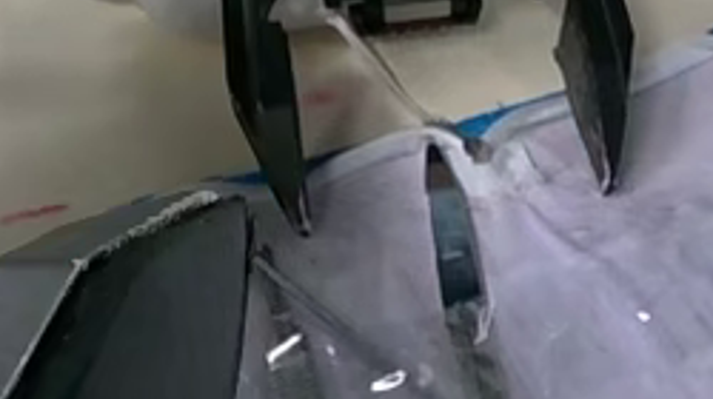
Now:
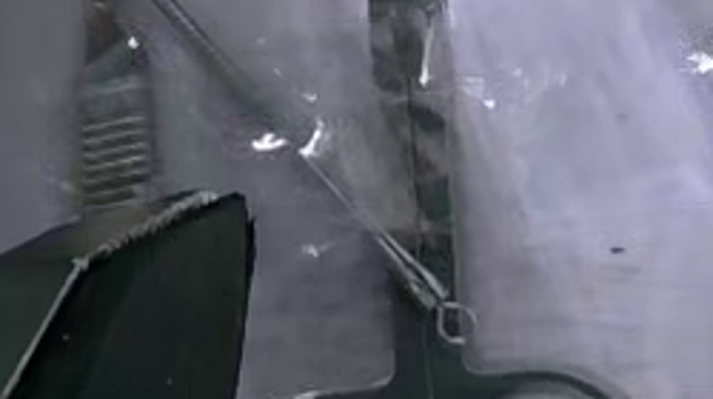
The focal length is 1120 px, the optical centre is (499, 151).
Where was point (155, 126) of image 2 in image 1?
[318, 380]
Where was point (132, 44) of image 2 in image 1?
[299, 335]
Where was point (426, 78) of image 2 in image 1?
[481, 338]
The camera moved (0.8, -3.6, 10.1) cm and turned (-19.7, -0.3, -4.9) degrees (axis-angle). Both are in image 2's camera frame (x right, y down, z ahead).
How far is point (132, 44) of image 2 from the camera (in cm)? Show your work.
Same point in image 1: (299, 335)
Lens distortion: small
With the camera's turn undone = (299, 335) rotated by (19.7, 0.3, 4.9) degrees = (306, -71)
Shift in x = 306 - 132 = 174 px
Pixels from centre = 306 - 499 = -193 px
Depth = (focal length * move right - pixels from centre * move ahead) / shift = (1120 * 0.8 - (-193) * 10.1) / 174 = (896 - (-1949.3)) / 174 = 2845.3 / 174 = 16.4 cm
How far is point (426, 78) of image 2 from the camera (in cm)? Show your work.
Same point in image 1: (481, 338)
Lens distortion: small
With the camera's turn undone = (481, 338) rotated by (19.7, 0.3, 4.9) degrees = (488, -52)
Shift in y = -52 - 78 = -130 px
Pixels from centre = -52 - 151 = -203 px
Depth = (focal length * move down - pixels from centre * move ahead) / shift = (1120 * (-3.6) - (-203) * 10.1) / (-130) = (-4032 - (-2050.3)) / (-130) = -1981.7 / (-130) = 15.2 cm
